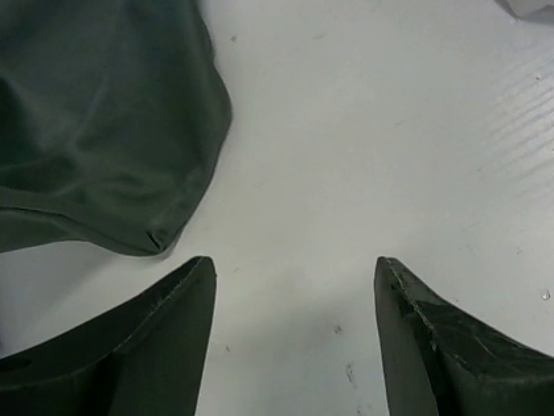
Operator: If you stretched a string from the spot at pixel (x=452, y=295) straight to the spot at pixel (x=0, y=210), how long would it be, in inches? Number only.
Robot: 7.0
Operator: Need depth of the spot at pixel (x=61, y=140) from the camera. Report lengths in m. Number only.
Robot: 0.297
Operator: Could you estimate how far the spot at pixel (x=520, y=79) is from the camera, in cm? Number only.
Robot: 20.3
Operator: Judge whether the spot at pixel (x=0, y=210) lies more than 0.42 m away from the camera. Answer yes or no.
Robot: No.
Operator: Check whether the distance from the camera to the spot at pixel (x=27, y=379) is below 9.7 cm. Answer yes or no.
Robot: Yes.
